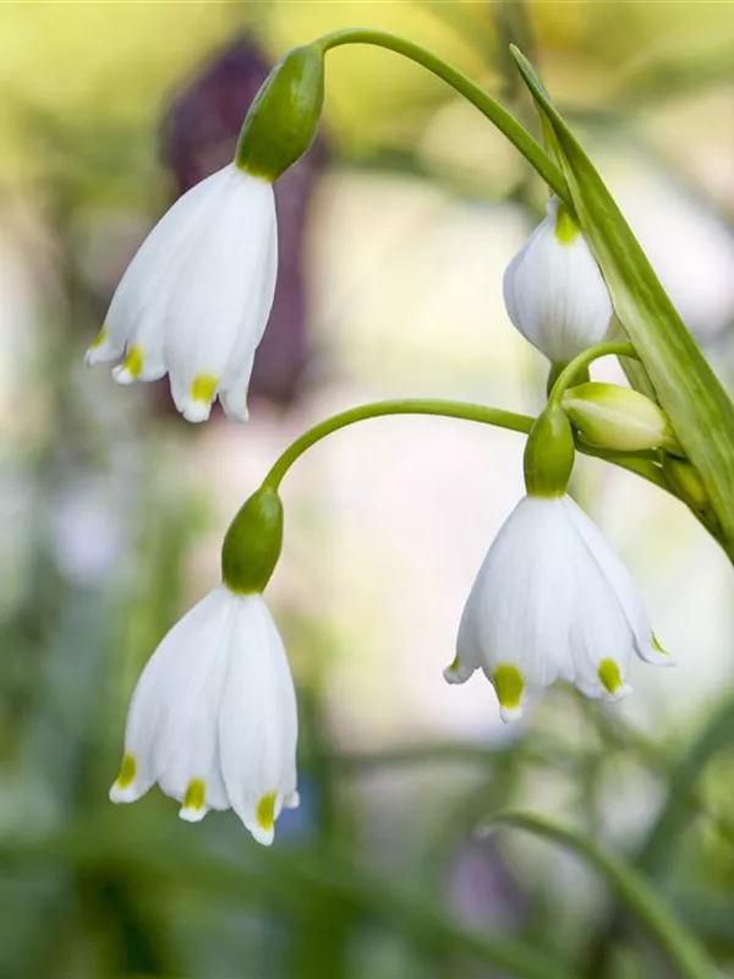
- For a two-finger grasp, how wide is the drooping white flower located at column 215, row 717?
- 1.3 centimetres
- Whats the length of the white petal located at column 258, row 722
- 1.9 centimetres
